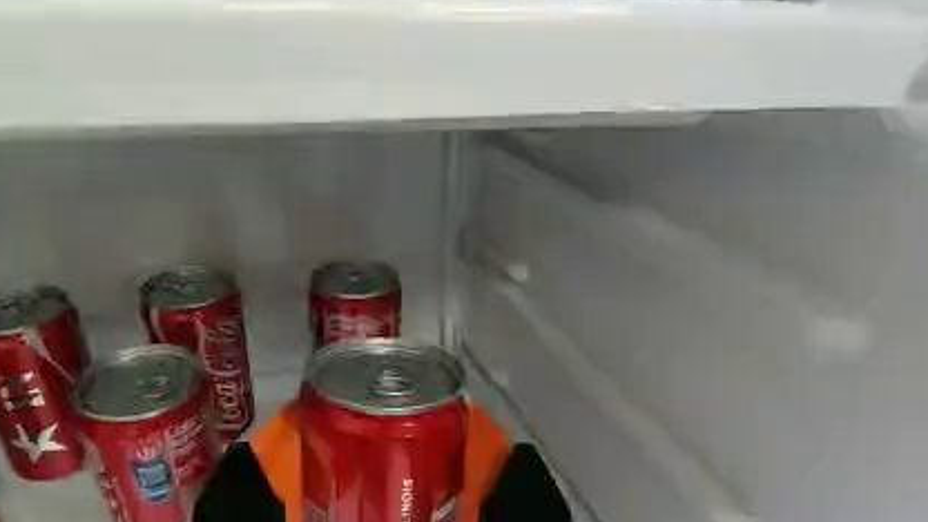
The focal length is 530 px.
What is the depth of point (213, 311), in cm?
29.9
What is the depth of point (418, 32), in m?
0.073
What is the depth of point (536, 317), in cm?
32.8
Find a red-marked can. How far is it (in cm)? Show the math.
Location: (353, 293)
Edges: (311, 305), (400, 298)
Apparent span = √((400 − 311)² + (305 − 298)²) = 89 px
Real span ≈ 5.3 cm
Depth = focal length × real span ÷ apparent span = 530 × 5.3 ÷ 89 = 31.6 cm
